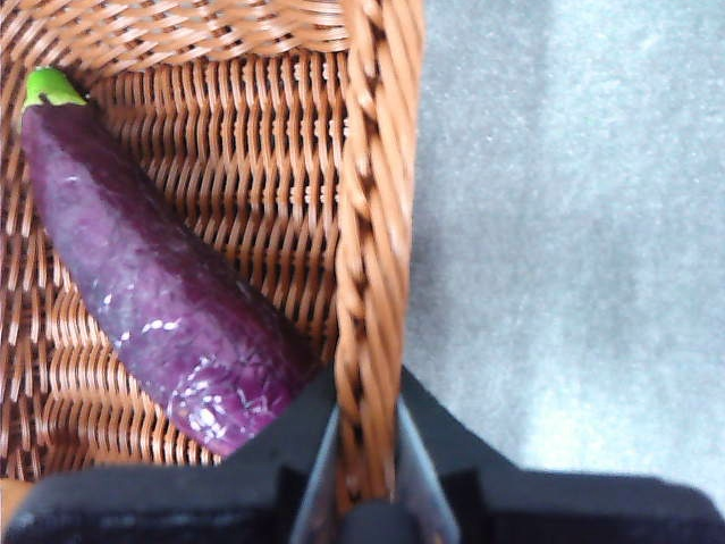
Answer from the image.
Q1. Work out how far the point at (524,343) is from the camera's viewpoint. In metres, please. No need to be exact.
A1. It's about 0.16 m away.

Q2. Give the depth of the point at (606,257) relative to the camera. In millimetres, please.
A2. Its depth is about 150 mm.

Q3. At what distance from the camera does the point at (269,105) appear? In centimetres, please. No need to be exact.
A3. Roughly 17 cm.

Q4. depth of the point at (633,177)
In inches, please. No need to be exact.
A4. Depth: 6 in.

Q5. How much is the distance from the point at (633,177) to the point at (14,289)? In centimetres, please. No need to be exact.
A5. My estimate is 22 cm.

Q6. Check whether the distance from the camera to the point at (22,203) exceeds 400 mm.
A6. Nope

